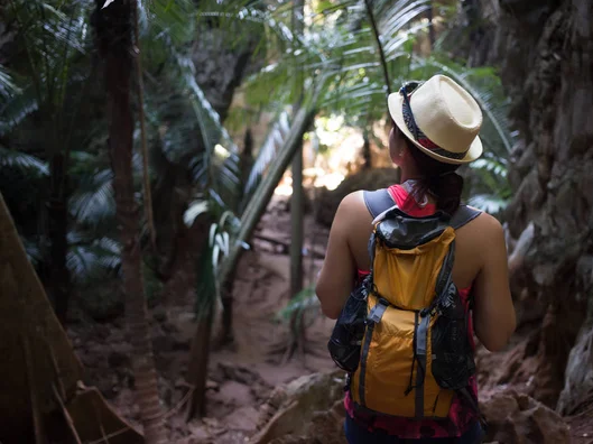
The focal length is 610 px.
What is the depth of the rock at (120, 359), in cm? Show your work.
Endpoints: (107, 359), (129, 359)
Physical size ≈ 25.5 cm
Apparent size = 129 - 107 = 22 px
Distance from the camera = focal length · physical size / apparent size = 610 · 25.5 / 22 = 707.0 cm
